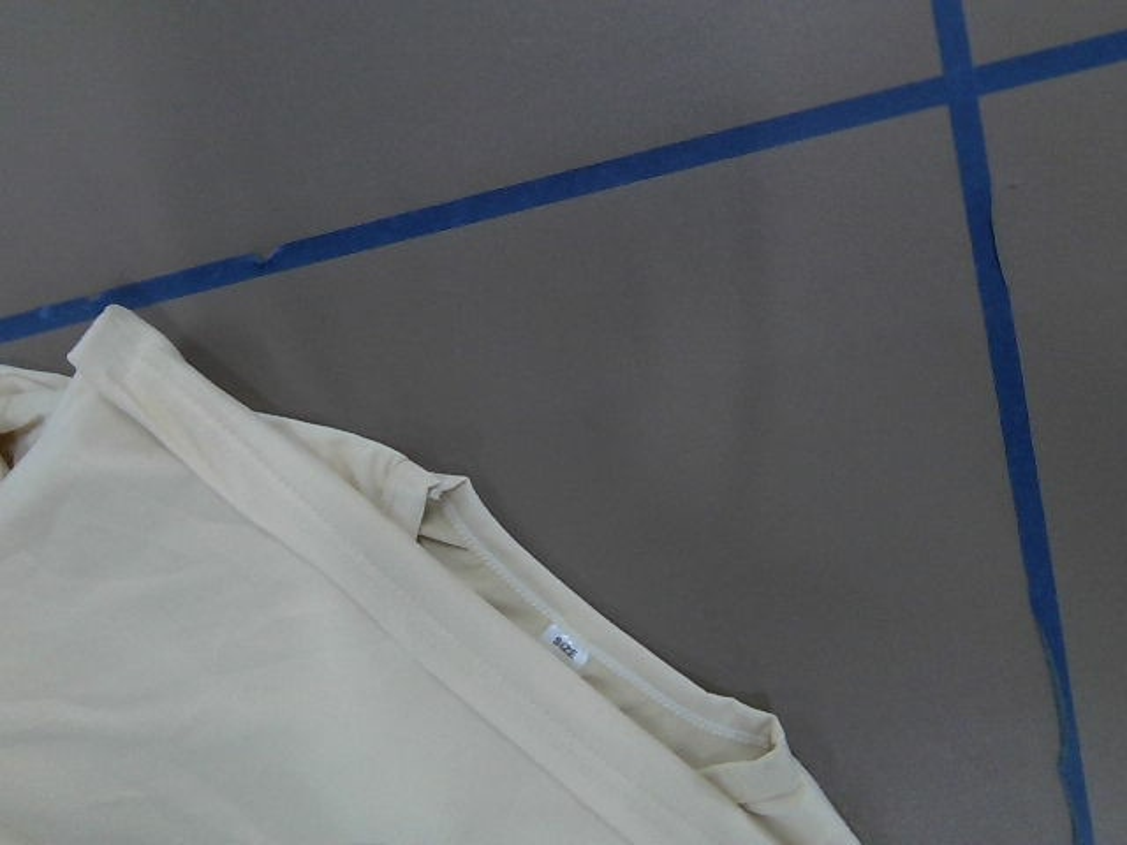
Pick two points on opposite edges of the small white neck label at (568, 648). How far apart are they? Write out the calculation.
True span ≈ 2.1 cm
Endpoints: (545, 628), (585, 663)
Span in pixels = √((585 - 545)² + (663 - 628)²) = 53 px
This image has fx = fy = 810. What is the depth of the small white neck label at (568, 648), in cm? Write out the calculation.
Depth = focal length · true span / span in pixels = 810 · 2.1 / 53 = 32.1 cm
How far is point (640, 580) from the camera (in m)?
0.319
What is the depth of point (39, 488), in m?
0.335
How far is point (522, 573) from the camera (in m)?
0.320
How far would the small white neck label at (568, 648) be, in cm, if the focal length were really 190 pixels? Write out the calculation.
Depth = focal length · true span / span in pixels = 190 · 2.1 / 53 = 7.5 cm
